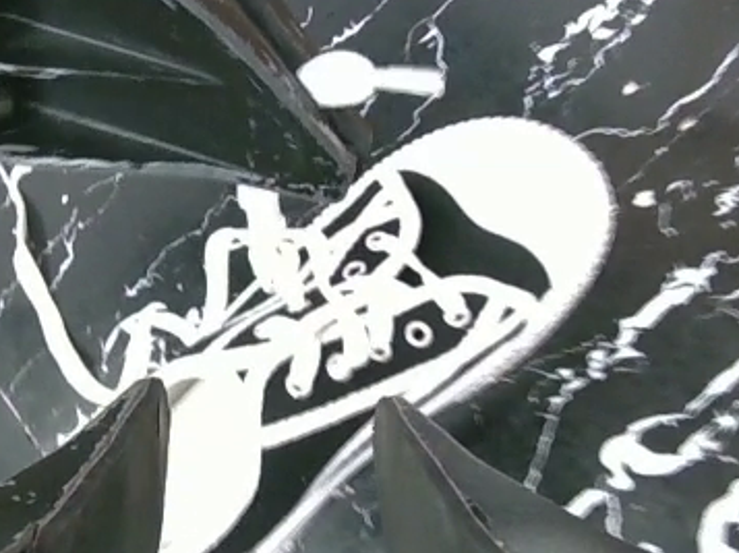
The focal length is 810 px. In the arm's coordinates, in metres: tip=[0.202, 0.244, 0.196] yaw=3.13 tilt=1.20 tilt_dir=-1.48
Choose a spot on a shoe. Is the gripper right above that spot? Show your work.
Shoe: pixel (421, 284)
Spot straight below the gripper: (397, 498)
Gap right in the image ≈ 0.020 m
Gap up in the image ≈ 0.067 m
Image right, in the arm's axes = (cos(yaw), sin(yaw)) = (cos(3.13), sin(3.13)) = (-1.000, 0.012)
Image up, in the arm's axes = (-sin(yaw), cos(yaw)) = (-0.012, -1.000)
Move = gap right × image right + gap up × image up = 0.020 × (-1.000, 0.012) + 0.067 × (-0.012, -1.000) = (-0.021, -0.067) m
Target = tip + move = (0.202, 0.244) + (-0.021, -0.067) = (0.181, 0.177) m
Length of the move = √((-0.021)² + (-0.067)²) = 0.070 m
Lined up (within 0.02 m)? 0.070 ≥ 0.02, so no
